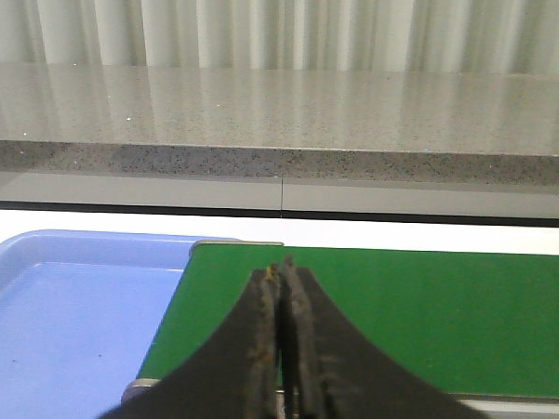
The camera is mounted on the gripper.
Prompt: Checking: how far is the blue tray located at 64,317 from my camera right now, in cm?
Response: 39.0 centimeters

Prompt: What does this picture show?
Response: A dark, blurry gripper-like shape reaches over a flat green surface beside a blue tray-like area, with a speckled stone-like counter behind.

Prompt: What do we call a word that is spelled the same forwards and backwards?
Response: It is called a palindrome.

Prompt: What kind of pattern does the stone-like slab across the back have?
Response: Fine speckles

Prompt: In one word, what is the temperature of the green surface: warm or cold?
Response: Unknown

